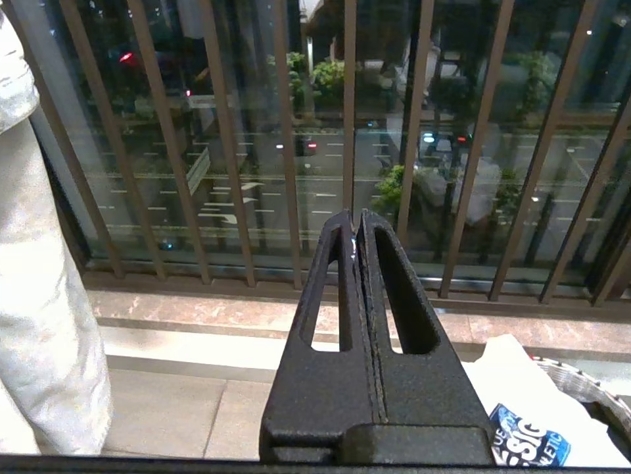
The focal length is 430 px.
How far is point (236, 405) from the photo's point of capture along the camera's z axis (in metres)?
1.256

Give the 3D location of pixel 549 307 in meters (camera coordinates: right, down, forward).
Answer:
(0.597, 0.179, 1.089)

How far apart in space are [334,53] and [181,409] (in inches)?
41.57

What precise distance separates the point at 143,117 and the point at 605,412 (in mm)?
1140

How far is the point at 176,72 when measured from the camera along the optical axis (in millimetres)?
839

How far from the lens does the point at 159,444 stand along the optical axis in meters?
1.184

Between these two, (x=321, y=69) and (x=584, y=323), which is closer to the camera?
(x=321, y=69)

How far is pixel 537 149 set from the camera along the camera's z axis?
0.860 metres

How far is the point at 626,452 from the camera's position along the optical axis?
788 millimetres

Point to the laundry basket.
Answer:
(585, 394)

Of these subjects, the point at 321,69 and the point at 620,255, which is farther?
the point at 620,255

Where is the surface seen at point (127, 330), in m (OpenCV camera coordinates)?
(-0.574, 0.285, 1.297)

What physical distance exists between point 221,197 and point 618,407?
964 millimetres

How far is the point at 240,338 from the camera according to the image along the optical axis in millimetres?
1256

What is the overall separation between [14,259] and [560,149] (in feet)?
3.162

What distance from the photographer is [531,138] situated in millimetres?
851

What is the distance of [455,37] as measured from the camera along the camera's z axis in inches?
29.12
